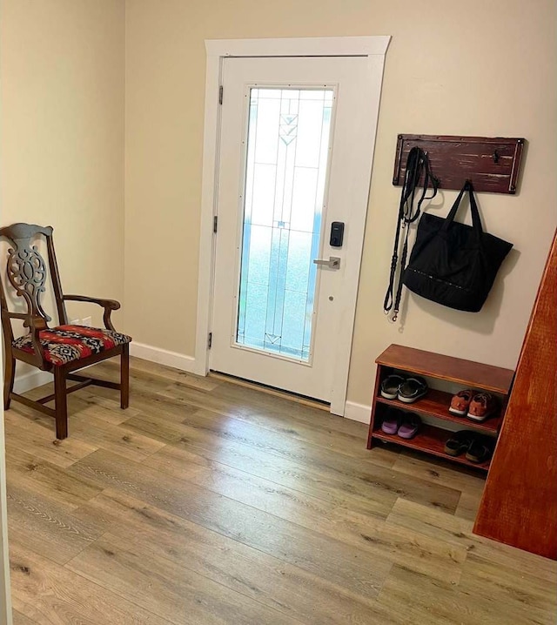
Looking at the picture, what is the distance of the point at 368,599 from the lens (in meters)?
1.97

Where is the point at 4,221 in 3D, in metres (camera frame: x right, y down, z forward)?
(-1.44, -0.48, 3.00)

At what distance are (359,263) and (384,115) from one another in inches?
30.3

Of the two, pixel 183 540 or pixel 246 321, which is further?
pixel 246 321

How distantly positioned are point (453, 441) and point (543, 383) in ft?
2.55

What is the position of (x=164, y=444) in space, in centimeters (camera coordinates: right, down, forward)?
(-58, 67, 288)

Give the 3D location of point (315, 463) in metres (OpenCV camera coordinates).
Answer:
(0.18, 0.75, 2.81)

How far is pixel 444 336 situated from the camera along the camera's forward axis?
296 centimetres

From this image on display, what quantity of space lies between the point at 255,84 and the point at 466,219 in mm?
1393

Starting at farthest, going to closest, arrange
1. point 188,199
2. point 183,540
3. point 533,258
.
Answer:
point 188,199, point 533,258, point 183,540

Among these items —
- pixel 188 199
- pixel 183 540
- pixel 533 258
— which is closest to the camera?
pixel 183 540

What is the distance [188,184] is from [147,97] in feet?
1.97

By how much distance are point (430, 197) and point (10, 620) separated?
2425 mm

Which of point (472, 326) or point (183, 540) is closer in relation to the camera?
point (183, 540)

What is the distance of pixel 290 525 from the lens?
234cm

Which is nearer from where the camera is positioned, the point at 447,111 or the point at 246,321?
the point at 447,111

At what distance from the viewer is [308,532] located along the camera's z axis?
7.55 ft

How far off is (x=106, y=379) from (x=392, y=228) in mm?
1984

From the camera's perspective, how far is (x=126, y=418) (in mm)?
3111

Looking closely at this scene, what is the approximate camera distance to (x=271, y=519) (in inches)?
93.0

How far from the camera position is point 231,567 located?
2074mm

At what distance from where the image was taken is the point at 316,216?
318 centimetres

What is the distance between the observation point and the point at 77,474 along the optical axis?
256cm
